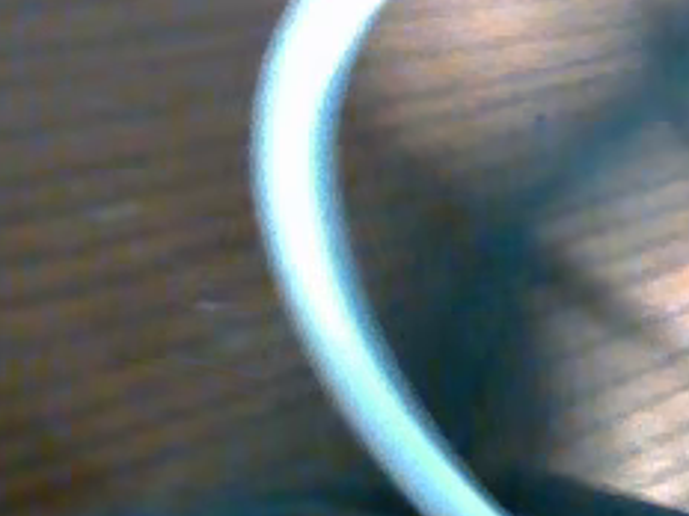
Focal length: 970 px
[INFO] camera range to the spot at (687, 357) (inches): 5
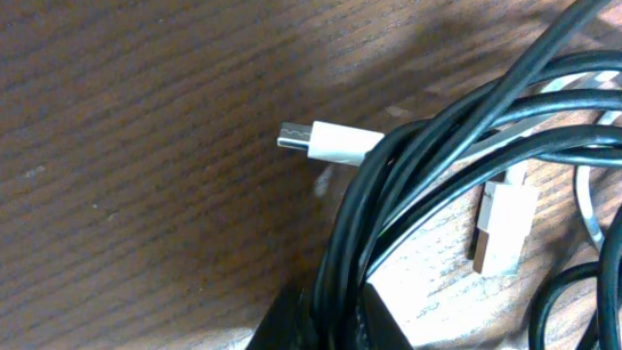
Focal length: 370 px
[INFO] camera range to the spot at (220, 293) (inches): 4
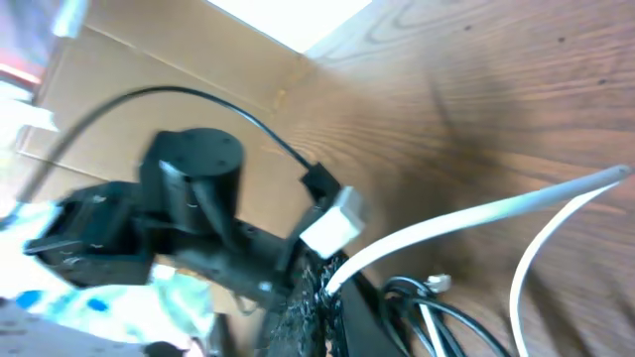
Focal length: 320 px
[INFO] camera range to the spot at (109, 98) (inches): 35
